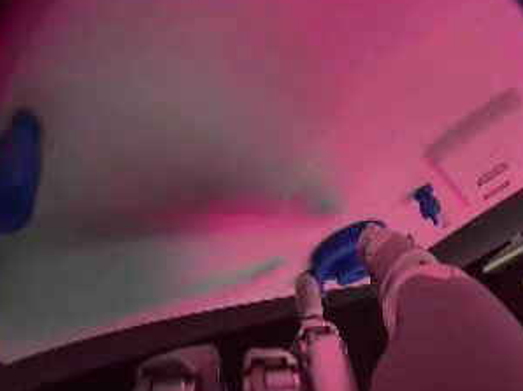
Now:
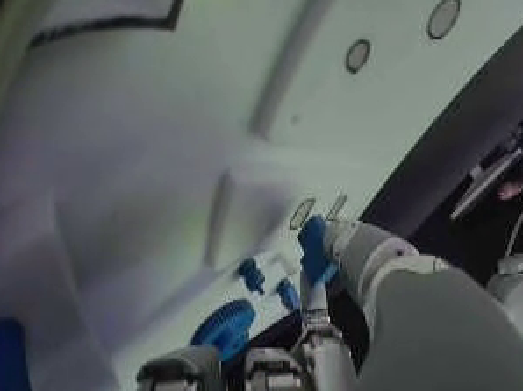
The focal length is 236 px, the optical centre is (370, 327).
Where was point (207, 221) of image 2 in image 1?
[471, 116]
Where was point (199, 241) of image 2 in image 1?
[452, 125]
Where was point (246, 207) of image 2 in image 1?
[496, 132]
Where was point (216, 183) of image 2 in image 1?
[502, 94]
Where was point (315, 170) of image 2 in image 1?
[520, 146]
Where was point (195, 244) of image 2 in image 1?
[449, 125]
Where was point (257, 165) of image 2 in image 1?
[521, 109]
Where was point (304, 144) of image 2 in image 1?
out of view
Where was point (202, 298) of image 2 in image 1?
[385, 191]
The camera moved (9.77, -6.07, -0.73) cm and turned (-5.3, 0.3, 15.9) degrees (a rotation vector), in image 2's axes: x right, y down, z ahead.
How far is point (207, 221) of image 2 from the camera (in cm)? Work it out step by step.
In image 1: (471, 116)
Lens distortion: too large to triangulate
Estimated depth ≈ 9.0 cm
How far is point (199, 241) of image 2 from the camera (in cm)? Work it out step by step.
In image 1: (452, 125)
Lens distortion: too large to triangulate
Estimated depth ≈ 9.4 cm
